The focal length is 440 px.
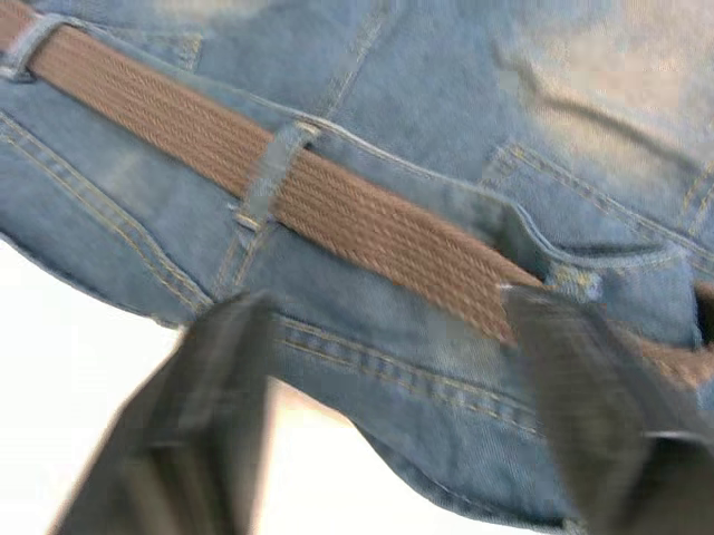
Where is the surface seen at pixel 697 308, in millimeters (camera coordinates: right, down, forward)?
(101, 13, 128)

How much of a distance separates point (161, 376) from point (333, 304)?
83mm

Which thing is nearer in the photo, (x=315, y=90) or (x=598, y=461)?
(x=598, y=461)

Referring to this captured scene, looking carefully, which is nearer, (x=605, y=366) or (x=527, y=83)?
(x=605, y=366)

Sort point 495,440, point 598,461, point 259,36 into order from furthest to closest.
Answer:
point 259,36
point 495,440
point 598,461

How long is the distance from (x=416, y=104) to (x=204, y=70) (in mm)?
87

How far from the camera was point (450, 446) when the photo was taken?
135mm

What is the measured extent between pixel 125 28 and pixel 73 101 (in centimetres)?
3.8

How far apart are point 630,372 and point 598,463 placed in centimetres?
1.4

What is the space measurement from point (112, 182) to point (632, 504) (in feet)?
0.61

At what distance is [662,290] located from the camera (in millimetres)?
129

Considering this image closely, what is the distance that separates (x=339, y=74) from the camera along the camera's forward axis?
0.17m

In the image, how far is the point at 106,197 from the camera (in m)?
0.17

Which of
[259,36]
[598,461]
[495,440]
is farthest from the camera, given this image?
[259,36]

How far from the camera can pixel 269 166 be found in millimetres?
153

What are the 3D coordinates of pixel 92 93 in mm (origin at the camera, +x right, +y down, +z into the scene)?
(-108, -70, 177)

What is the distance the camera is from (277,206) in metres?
0.15

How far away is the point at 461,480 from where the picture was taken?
0.439 ft

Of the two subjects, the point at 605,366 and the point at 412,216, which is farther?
the point at 412,216

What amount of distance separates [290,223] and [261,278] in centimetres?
2.2

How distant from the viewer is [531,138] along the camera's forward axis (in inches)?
6.16

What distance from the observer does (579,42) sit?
0.17m

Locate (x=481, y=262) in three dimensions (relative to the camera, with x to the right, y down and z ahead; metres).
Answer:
(0.037, -0.001, 0.129)
